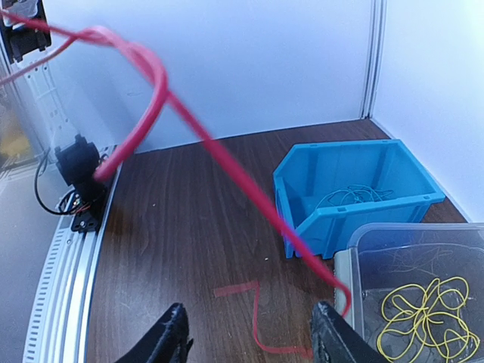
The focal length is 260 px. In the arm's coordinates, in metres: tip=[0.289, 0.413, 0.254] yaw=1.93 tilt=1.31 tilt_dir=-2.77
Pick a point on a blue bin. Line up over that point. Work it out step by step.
Blue bin: at (313, 170)
Spot straight below the gripper: below the image
Error right in the image ~ 0.105 m
Error up in the image ~ 0.306 m
Image right, in the arm's axes = (cos(yaw), sin(yaw)) = (cos(1.93), sin(1.93)) = (-0.352, 0.936)
Image up, in the arm's axes = (-sin(yaw), cos(yaw)) = (-0.936, -0.352)
Move = error right * image right + error up * image up = 0.105 * (-0.352, 0.936) + 0.306 * (-0.936, -0.352) = (-0.323, -0.009) m
New position = tip + move = (0.289, 0.413) + (-0.323, -0.009) = (-0.034, 0.404) m
Distance to move = sqrt((-0.323)**2 + (-0.009)**2) = 0.323 m
Already lined up (within 0.02 m)? 0.323 >= 0.02, so no
